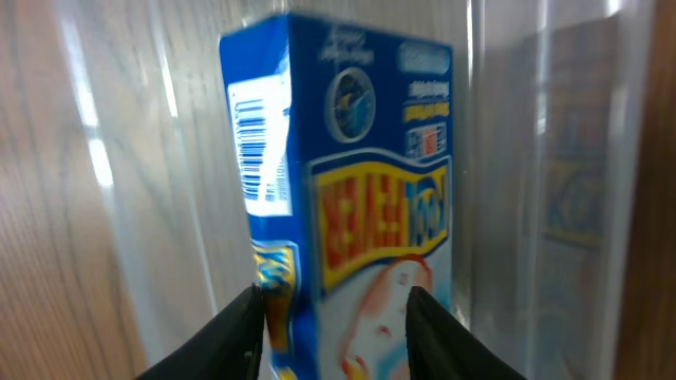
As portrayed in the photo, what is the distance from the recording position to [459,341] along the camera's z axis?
65 mm

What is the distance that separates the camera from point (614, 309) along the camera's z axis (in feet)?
0.613

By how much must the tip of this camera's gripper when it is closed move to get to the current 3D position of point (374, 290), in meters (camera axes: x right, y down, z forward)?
(0.011, -0.007, 0.000)

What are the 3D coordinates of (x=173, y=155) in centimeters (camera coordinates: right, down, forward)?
(-9.3, -1.9, 19.6)

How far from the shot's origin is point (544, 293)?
7.45 inches

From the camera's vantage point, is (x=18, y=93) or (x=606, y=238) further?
(x=18, y=93)

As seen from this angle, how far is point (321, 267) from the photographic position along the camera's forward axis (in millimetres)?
80

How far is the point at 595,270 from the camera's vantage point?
18.3cm

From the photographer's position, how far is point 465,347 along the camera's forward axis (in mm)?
63

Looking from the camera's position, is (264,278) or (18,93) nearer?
(264,278)

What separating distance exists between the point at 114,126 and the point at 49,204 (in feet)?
0.239

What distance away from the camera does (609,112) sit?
0.163m

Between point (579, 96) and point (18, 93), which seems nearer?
point (579, 96)

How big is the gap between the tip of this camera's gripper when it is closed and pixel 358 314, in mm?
8

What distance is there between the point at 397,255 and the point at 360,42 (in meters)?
0.061

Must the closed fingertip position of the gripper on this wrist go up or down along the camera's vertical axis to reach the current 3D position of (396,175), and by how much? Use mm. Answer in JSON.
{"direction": "up", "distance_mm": 39}

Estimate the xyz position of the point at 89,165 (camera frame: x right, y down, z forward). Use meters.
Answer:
(-0.148, -0.014, 0.204)

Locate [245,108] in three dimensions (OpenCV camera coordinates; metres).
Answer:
(-0.020, -0.018, 0.076)

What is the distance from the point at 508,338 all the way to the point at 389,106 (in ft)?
0.570

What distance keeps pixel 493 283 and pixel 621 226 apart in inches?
2.75

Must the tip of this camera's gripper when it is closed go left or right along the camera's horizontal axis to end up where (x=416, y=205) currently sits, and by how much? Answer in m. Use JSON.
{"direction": "right", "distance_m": 0.027}

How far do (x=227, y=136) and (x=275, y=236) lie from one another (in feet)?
0.412

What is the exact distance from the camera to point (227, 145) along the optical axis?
0.191m

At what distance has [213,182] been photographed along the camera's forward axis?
19.7cm

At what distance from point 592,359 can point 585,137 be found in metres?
0.129

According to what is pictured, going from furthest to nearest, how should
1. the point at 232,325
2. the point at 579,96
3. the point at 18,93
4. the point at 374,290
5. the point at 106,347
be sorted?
1. the point at 106,347
2. the point at 18,93
3. the point at 579,96
4. the point at 374,290
5. the point at 232,325

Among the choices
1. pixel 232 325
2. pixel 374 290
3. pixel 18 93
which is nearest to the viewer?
pixel 232 325
